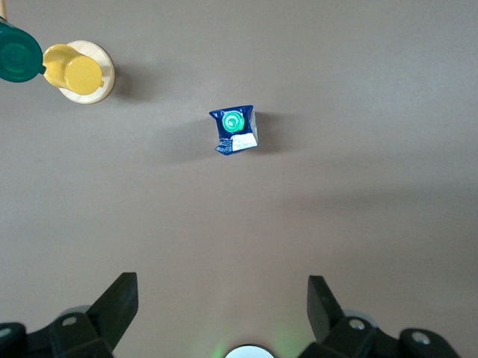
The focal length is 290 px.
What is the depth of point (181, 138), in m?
0.65
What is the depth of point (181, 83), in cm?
62.7
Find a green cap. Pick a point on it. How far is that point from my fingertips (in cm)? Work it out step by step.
Where the fingertips would meet: pixel (223, 291), depth ≈ 16.4 cm
Green cap: pixel (233, 119), depth ≈ 44.5 cm
Forward = object depth − fingertip depth = 44.5 − 16.4 = 28.1 cm
Right of the fingertips ≈ -0.2 cm
Down from the fingertips ≈ -15.8 cm
Straight-line distance = √(forward² + right² + down²) = √(28.1² + (-0.2)² + (-15.8)²) = 32.2 cm
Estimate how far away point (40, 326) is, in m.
0.75
